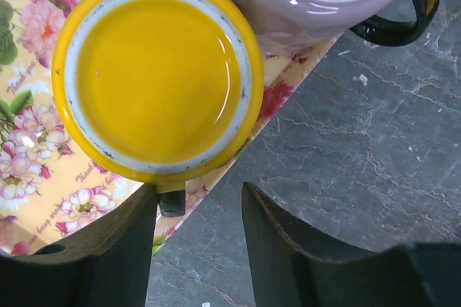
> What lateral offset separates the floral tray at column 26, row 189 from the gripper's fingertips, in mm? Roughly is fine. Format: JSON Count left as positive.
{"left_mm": 117}
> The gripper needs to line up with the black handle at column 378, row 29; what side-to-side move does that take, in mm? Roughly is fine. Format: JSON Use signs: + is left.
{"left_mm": -101}
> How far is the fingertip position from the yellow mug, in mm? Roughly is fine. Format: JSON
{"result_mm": 58}
